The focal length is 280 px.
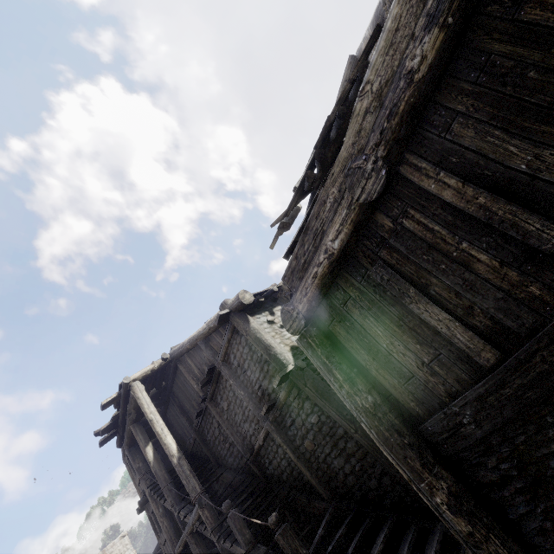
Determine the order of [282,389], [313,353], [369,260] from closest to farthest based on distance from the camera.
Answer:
1. [369,260]
2. [313,353]
3. [282,389]

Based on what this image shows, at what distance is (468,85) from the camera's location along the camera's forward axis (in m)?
2.66

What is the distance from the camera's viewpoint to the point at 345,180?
3.56 metres

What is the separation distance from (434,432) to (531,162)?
309cm

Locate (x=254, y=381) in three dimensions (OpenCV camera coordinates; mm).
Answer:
(-776, 3527, 9367)

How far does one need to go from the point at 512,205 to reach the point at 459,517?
3.41m

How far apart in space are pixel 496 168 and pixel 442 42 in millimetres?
1298

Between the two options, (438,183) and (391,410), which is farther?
(391,410)

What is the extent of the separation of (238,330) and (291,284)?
5.41 m

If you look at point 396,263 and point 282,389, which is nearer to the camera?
point 396,263

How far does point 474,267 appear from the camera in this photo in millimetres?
2844

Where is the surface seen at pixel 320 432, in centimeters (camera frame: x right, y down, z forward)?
(122, 433, 771)

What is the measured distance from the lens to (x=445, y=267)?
9.86ft

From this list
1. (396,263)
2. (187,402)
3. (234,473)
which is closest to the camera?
(396,263)

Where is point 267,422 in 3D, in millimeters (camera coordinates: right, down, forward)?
(-323, 4731, 8984)

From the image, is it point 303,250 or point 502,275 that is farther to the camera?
point 303,250

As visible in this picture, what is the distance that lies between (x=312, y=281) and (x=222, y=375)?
26.1 feet

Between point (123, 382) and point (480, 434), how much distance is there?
39.9 ft

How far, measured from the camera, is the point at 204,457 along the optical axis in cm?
1302

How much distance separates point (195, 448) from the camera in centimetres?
1355

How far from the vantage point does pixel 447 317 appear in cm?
303

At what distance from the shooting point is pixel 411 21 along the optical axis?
2.83 metres

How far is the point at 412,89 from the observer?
2857 millimetres
